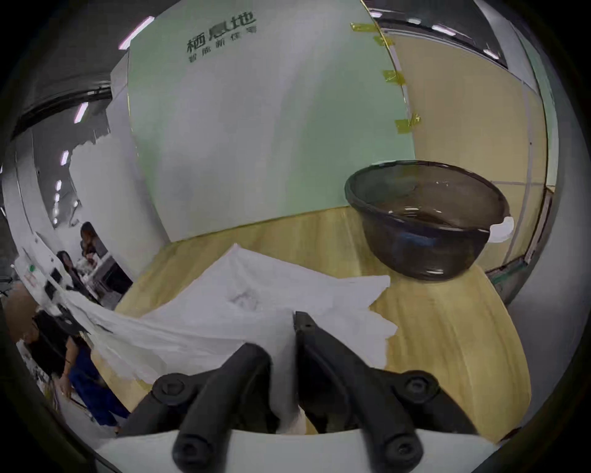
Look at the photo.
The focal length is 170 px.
> i need the depth for the surface at [310, 121]
Reply in plain English.
47.7 cm or so.
> Would you say the surface at [388, 201] lies more than 100 cm from where the camera is? Yes or no?
No.
> Less than 30 cm between the lens and the surface at [281, 233]? Yes or no?
No.
> Looking at this photo, what's the depth of the surface at [389, 344]? Reply in plain English.
Somewhere near 20.9 cm.
